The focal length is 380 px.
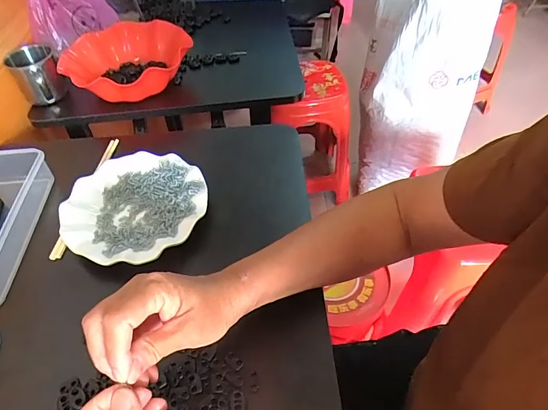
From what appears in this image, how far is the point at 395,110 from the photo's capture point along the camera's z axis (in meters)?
1.29

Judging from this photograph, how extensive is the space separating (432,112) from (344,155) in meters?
0.32

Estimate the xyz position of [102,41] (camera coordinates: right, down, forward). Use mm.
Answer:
(-332, -313, 729)

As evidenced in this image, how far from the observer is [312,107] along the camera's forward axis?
123.0cm

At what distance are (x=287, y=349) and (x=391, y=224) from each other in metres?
0.16

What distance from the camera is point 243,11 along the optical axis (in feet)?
3.23

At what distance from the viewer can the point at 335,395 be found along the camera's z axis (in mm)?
337

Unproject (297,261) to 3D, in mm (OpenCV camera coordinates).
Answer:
(20, 52, 346)

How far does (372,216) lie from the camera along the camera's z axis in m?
0.38

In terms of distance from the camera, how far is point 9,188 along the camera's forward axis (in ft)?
1.75

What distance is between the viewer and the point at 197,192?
477 millimetres

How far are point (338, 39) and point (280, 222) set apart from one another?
219.6cm

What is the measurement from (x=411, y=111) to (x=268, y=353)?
1084mm

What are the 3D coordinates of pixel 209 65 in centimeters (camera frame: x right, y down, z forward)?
(-12.9, -27.2, 76.4)

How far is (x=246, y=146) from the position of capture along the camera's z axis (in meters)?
0.57

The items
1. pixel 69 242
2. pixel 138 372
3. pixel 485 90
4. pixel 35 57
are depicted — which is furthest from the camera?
pixel 485 90

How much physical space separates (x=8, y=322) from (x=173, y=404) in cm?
21.6

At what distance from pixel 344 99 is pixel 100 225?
1020 millimetres

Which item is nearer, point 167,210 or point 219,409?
point 219,409

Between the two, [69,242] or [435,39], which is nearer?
[69,242]

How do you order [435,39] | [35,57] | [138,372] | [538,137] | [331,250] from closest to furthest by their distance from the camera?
[138,372]
[538,137]
[331,250]
[35,57]
[435,39]

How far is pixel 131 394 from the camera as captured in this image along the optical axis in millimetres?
238

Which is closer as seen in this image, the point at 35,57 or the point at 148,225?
the point at 148,225
